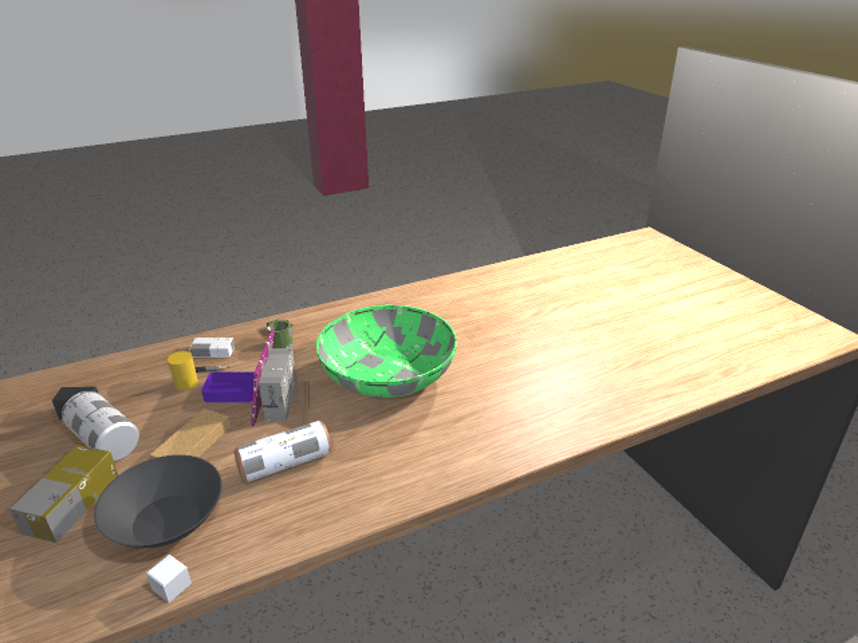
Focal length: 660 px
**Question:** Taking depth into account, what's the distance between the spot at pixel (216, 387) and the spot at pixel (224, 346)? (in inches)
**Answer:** approx. 4.0 inches

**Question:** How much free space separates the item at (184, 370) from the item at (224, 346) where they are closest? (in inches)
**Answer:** approx. 2.3 inches

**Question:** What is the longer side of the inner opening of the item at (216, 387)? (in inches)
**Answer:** approx. 3.2 inches

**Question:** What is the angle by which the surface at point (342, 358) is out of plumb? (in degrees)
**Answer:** approx. 51 deg

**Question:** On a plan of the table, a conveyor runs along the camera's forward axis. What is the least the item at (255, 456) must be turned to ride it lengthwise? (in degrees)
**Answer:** approx. 63 deg

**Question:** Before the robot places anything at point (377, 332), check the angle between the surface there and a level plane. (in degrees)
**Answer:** approx. 46 deg

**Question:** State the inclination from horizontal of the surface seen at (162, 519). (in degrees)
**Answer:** approx. 0 deg

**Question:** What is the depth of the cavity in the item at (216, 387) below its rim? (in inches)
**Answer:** approx. 0.8 inches

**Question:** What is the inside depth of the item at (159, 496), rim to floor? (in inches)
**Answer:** approx. 1.7 inches

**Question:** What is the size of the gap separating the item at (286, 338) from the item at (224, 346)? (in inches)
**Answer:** approx. 2.6 inches

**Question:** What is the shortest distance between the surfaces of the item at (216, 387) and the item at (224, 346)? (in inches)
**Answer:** approx. 2.9 inches

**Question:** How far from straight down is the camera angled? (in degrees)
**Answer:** approx. 58 deg

